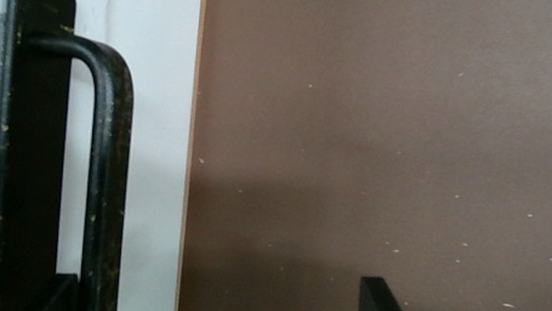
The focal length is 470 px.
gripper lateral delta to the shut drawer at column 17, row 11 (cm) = left 6.0
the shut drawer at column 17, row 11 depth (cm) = 14.0
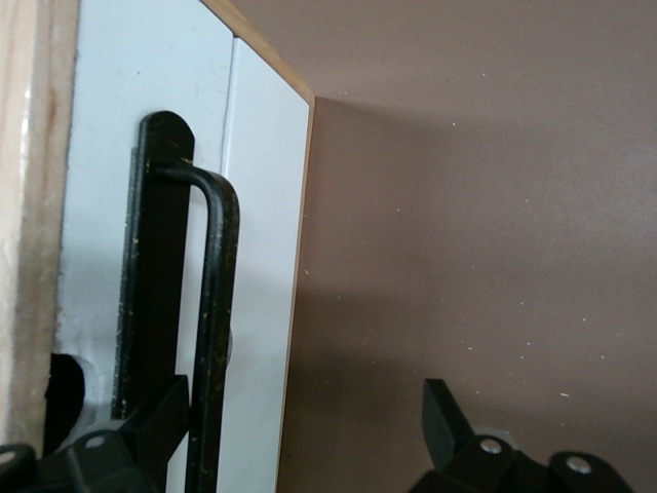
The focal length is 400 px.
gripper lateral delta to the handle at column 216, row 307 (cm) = left 3.2
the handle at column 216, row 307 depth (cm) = 14.5
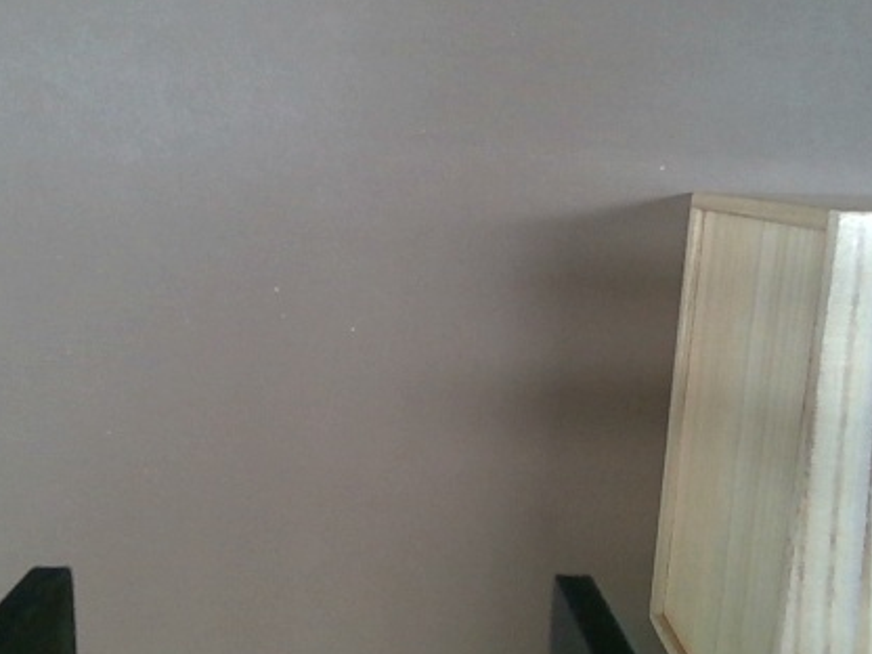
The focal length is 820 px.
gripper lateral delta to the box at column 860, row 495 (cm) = right 26.7
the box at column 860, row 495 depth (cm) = 41.8
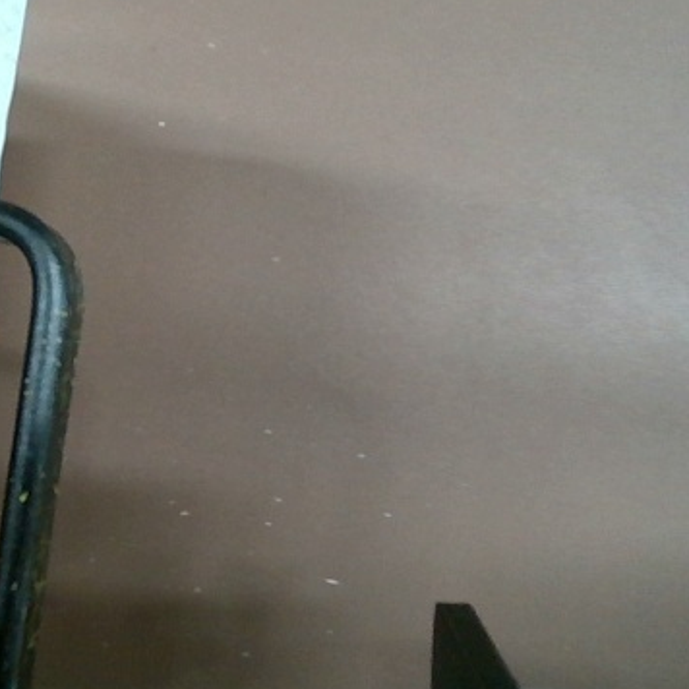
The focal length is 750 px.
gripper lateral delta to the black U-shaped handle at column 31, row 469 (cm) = left 3.2
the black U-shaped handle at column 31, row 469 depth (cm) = 13.7
